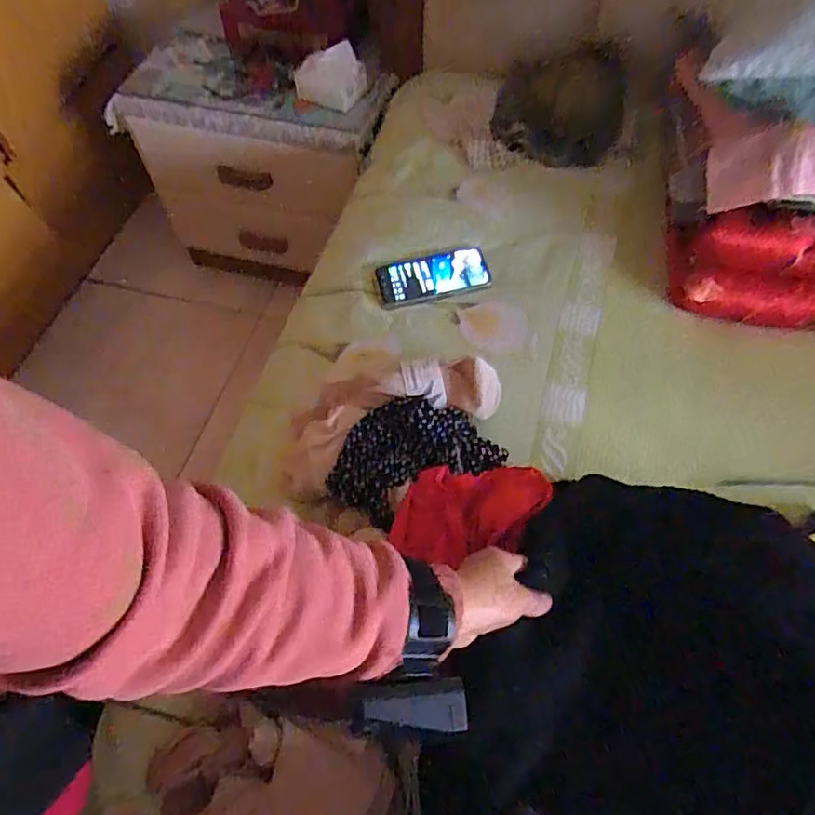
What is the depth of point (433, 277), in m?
0.857
